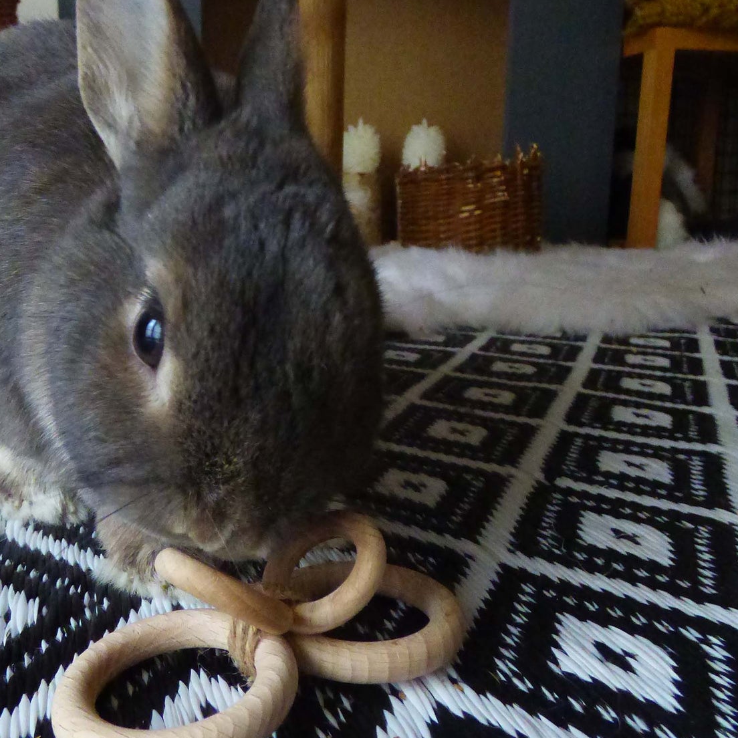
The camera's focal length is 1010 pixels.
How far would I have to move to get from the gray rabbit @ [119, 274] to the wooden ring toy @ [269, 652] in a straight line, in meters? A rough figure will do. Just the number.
0.12

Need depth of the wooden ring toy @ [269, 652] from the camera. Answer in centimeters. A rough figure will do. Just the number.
26

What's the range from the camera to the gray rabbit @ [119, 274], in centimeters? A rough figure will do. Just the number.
31

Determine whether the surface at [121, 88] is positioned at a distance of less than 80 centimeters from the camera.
Yes.

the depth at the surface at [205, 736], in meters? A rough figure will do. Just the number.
0.23

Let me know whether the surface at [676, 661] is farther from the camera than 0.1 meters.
Yes.

